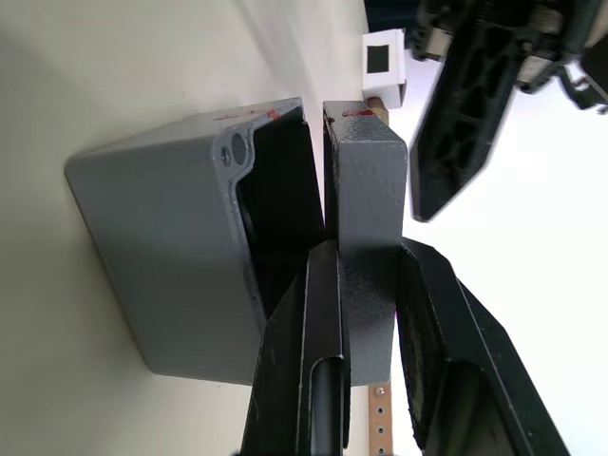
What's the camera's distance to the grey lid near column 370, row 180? 8.2 cm.
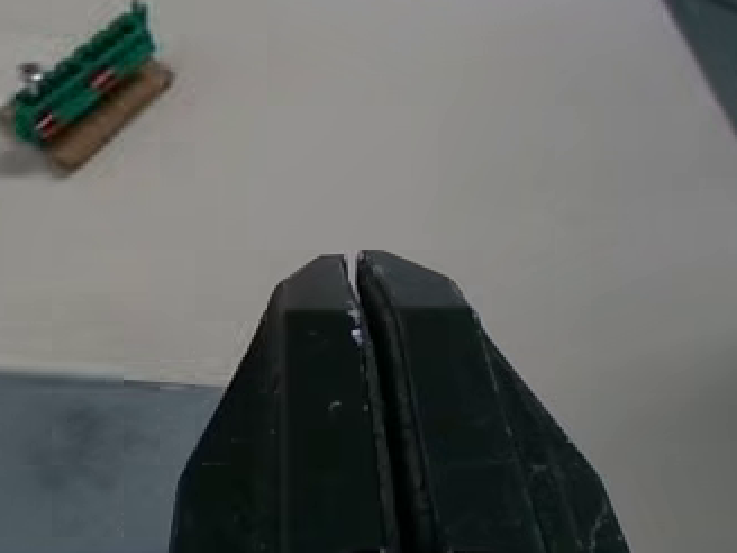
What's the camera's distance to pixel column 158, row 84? 24.1 cm.
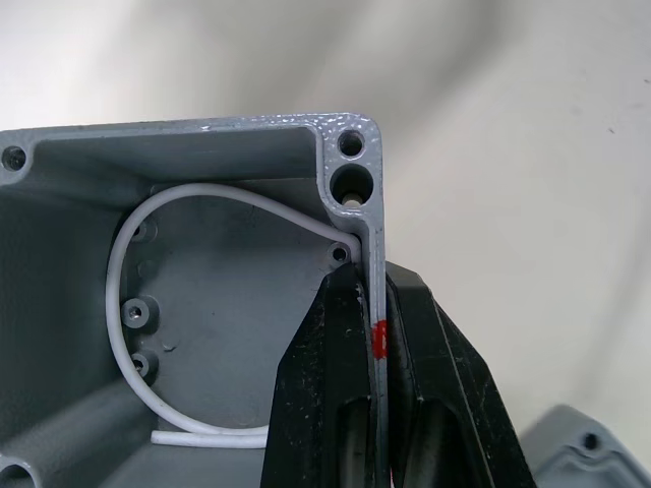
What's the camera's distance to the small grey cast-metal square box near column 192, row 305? 11.4 cm.
